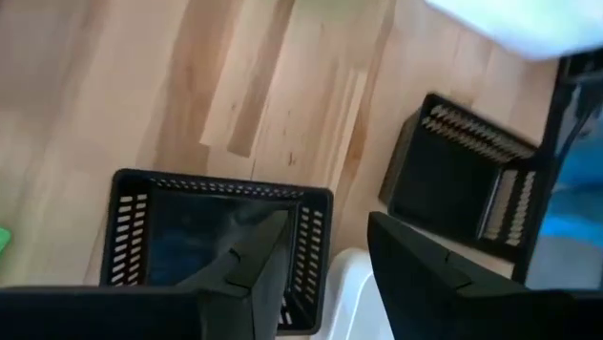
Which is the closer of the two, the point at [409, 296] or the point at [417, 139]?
The point at [409, 296].
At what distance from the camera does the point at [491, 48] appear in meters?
0.339 m.
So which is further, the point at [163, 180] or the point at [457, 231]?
The point at [457, 231].
